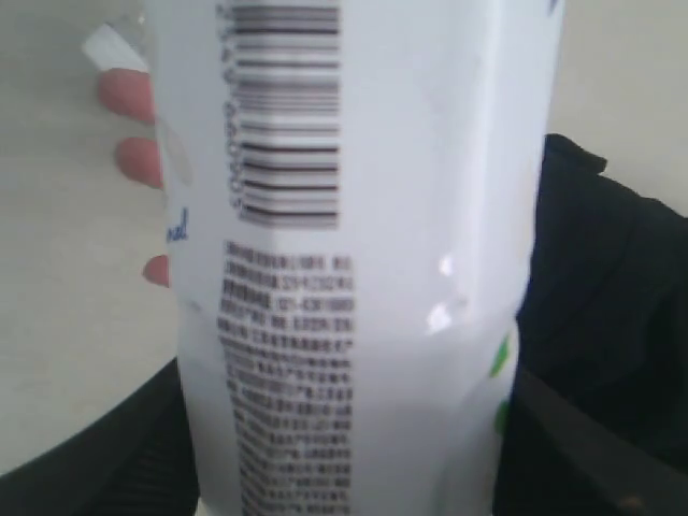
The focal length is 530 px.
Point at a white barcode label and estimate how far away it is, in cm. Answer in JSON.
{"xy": [281, 81], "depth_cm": 6.1}
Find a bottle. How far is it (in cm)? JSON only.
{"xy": [357, 149], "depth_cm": 6.4}
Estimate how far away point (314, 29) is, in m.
0.06
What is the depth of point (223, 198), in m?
0.07
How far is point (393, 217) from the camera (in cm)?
6.7
